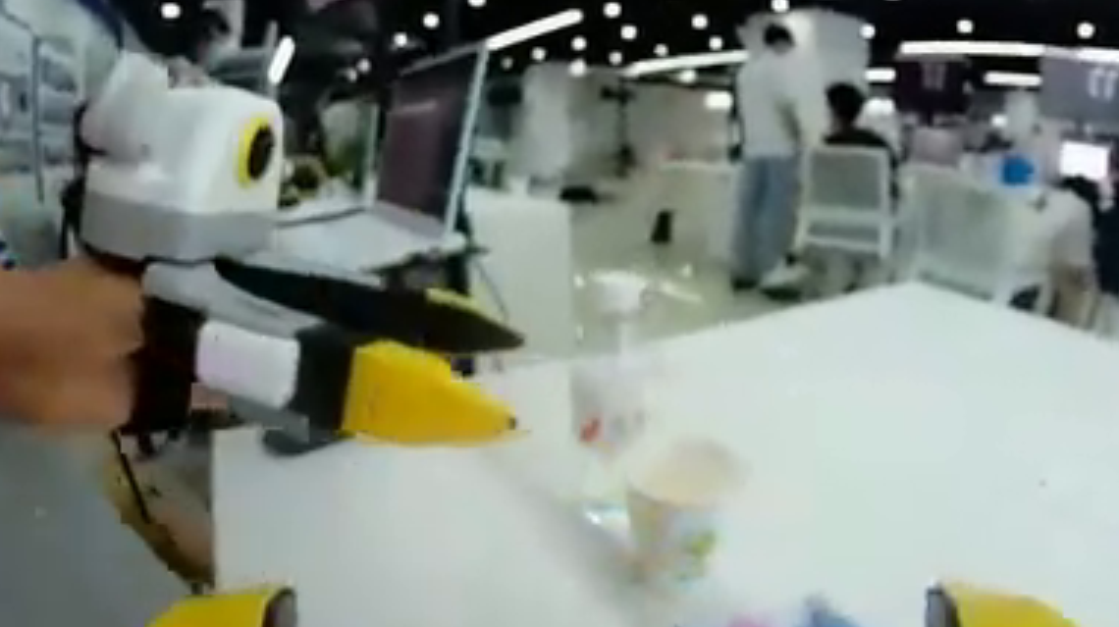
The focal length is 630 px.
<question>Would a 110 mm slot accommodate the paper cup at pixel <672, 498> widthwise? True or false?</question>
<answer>True</answer>
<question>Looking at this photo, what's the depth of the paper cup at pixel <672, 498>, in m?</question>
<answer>I'd estimate 0.332 m.</answer>
